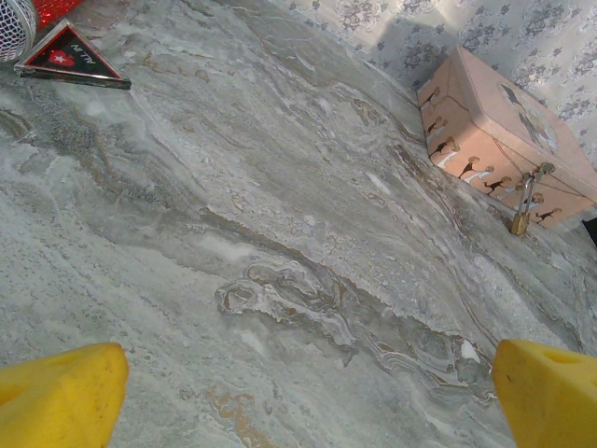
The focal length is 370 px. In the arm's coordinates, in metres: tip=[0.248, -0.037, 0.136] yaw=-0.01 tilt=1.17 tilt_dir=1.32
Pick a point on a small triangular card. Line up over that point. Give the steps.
Small triangular card: pixel (62, 56)
Spot straight below the gripper: (182, 430)
Error right in the picture ≈ -0.135 m
Error up in the picture ≈ 0.221 m
Picture right, in the arm's axes = (cos(yaw), sin(yaw)) = (cos(-0.01), sin(-0.01)) = (1.000, -0.010)
Picture up, in the arm's axes = (-sin(yaw), cos(yaw)) = (0.010, 1.000)
Move = error right · picture right + error up · picture up = -0.135 · (1.000, -0.010) + 0.221 · (0.010, 1.000) = (-0.133, 0.222) m
Goal = tip + move = (0.248, -0.037) + (-0.133, 0.222) = (0.115, 0.185) m
Length of the move = √((-0.133)² + 0.222²) = 0.259 m
Lined up to begin with (within 0.02 m)? 0.259 ≥ 0.02, so no
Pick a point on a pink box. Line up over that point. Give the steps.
Pink box: pixel (490, 134)
Spot straight below the gripper: (182, 430)
Error right in the picture ≈ 0.272 m
Error up in the picture ≈ 0.315 m
Picture right, in the arm's axes = (cos(yaw), sin(yaw)) = (cos(-0.01), sin(-0.01)) = (1.000, -0.010)
Picture up, in the arm's axes = (-sin(yaw), cos(yaw)) = (0.010, 1.000)
Move = error right · picture right + error up · picture up = 0.272 · (1.000, -0.010) + 0.315 · (0.010, 1.000) = (0.275, 0.312) m
Goal = tip + move = (0.248, -0.037) + (0.275, 0.312) = (0.523, 0.275) m
Length of the move = √(0.275² + 0.312²) = 0.416 m
Lined up to begin with (within 0.02 m)? 0.416 ≥ 0.02, so no
